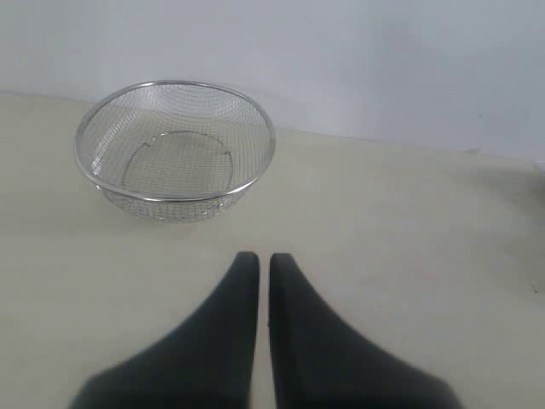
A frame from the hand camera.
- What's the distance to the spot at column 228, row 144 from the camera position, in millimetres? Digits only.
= 602
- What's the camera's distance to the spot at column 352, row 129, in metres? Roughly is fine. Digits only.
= 0.69
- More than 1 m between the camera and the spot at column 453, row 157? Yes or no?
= No
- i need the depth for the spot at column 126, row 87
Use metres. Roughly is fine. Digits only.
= 0.60
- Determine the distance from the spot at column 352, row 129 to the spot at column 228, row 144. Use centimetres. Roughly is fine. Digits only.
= 21
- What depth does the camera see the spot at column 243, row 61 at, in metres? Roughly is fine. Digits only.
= 0.63
